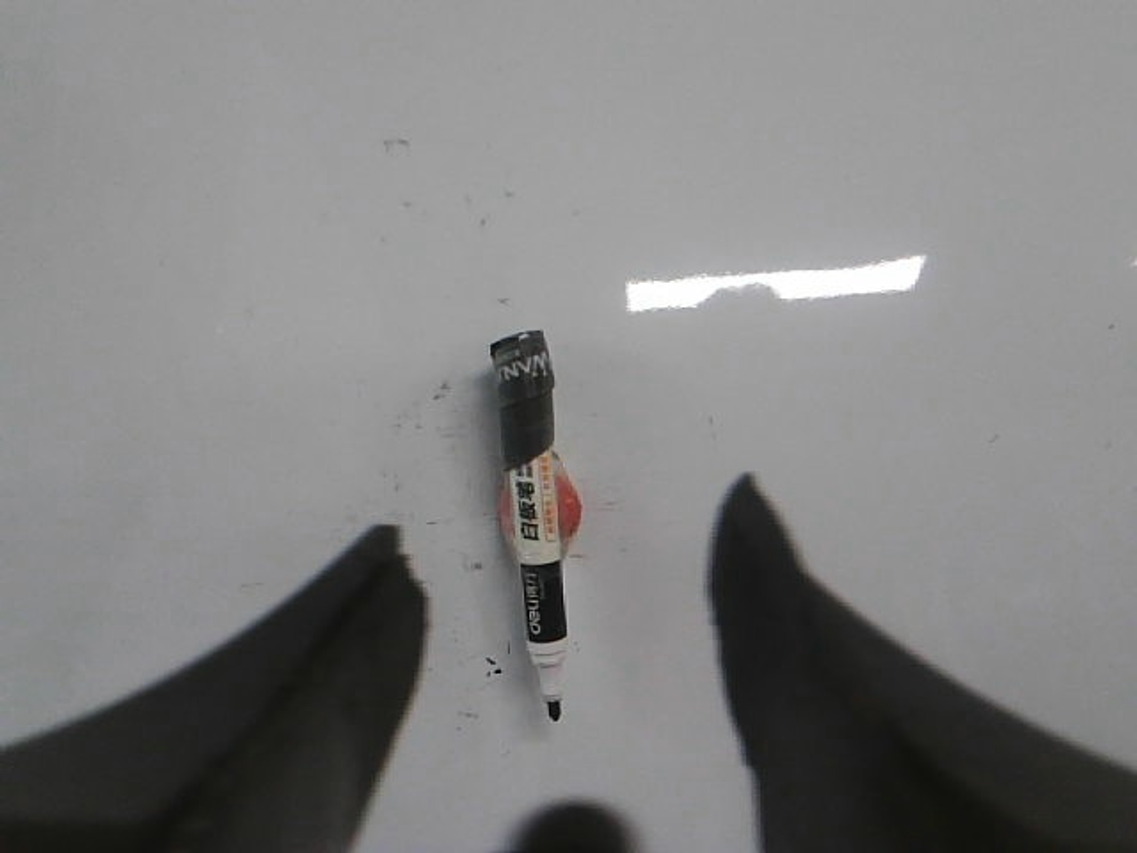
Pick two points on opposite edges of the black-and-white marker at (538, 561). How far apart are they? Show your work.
Actual size ≈ 14.2 cm
Edge pixels: (519, 333), (551, 716)
Size in the image = √((551 − 519)² + (716 − 333)²) = 384 px
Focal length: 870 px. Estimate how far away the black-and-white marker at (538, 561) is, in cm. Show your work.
Depth = focal length × actual size ÷ size in the image = 870 × 14.2 ÷ 384 = 32.2 cm
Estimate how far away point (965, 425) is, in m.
0.329
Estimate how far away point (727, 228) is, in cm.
32.6
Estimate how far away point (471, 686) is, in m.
0.336
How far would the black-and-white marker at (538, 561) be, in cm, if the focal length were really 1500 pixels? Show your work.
Depth = focal length × actual size ÷ size in the image = 1500 × 14.2 ÷ 384 = 55.5 cm
